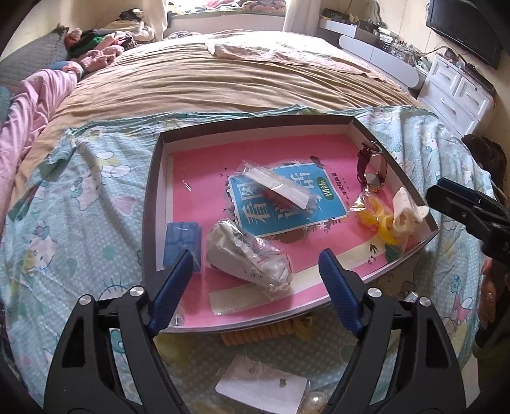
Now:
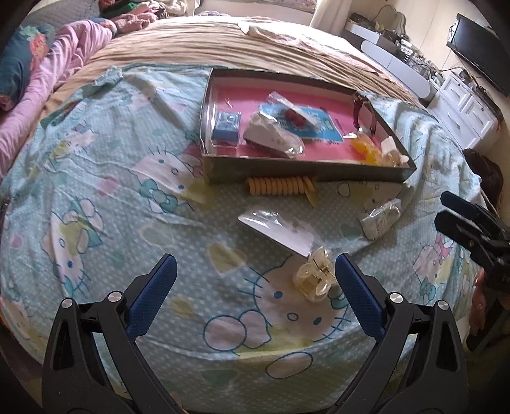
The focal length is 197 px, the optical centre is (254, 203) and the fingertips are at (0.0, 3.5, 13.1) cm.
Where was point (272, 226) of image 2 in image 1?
[254, 391]
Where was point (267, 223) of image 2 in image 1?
[249, 388]
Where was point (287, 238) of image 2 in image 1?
[273, 404]
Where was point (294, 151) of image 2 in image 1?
[275, 285]
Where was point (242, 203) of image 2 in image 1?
[221, 354]
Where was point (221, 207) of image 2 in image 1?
[197, 364]
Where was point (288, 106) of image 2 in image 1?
[266, 184]
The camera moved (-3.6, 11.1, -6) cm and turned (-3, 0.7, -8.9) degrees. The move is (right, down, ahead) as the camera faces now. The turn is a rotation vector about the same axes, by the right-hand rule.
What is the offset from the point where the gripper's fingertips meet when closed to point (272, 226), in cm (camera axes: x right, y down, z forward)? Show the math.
Match in image 1: (254, 391)
Lens distortion: too large to triangulate
Estimated depth ~ 16.1 cm
Right of the camera = (x - centre x) * depth / focal length = (272 - 254) * 16.1 / 197 = 1.5 cm
Down from the camera = (y - centre y) * depth / focal length = (226 - 203) * 16.1 / 197 = 1.9 cm
From the fingertips = (right, down, depth) - fingertips = (1.5, 1.9, 16.1) - (0.0, 3.5, 13.1) = (1.5, -1.6, 3.0) cm
If I closed now, would that point be between the fingertips? no
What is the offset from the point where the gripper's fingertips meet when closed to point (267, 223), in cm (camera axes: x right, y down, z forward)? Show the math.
Match in image 1: (249, 388)
Lens distortion: too large to triangulate
Estimated depth ~ 16.3 cm
Right of the camera = (x - centre x) * depth / focal length = (267 - 254) * 16.3 / 197 = 1.1 cm
Down from the camera = (y - centre y) * depth / focal length = (223 - 203) * 16.3 / 197 = 1.7 cm
From the fingertips = (right, down, depth) - fingertips = (1.1, 1.7, 16.3) - (0.0, 3.5, 13.1) = (1.1, -1.8, 3.2) cm
If I closed now, would that point be between the fingertips? no
